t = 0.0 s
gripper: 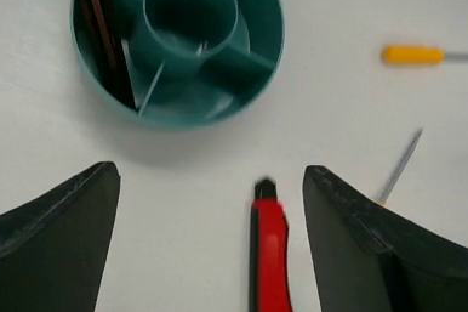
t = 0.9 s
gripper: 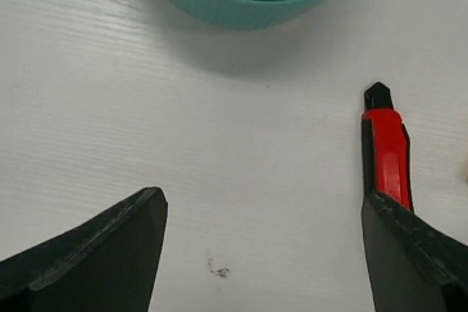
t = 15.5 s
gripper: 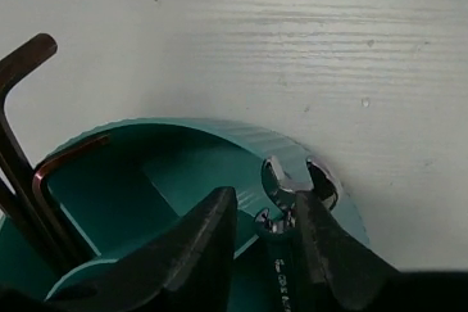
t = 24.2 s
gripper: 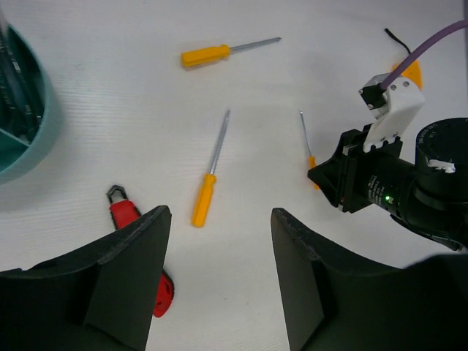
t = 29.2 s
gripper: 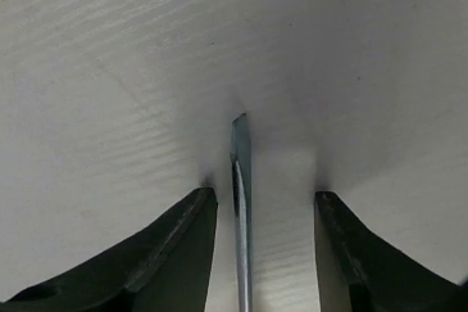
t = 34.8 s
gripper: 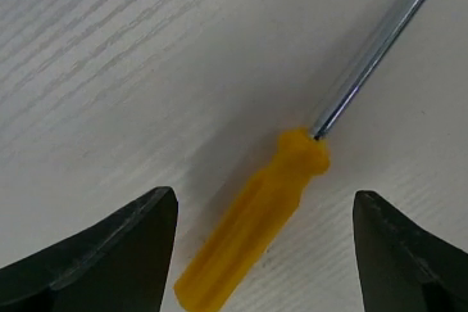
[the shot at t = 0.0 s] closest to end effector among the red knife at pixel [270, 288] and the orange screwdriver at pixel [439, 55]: the red knife
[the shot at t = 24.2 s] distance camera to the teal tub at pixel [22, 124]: 237 millimetres
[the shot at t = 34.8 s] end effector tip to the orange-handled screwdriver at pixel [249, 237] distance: 13 millimetres
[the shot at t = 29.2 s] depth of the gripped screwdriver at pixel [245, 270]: 167 millimetres
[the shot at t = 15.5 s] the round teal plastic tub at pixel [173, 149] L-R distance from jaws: 51 millimetres left
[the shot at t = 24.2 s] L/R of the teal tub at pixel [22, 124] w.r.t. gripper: left
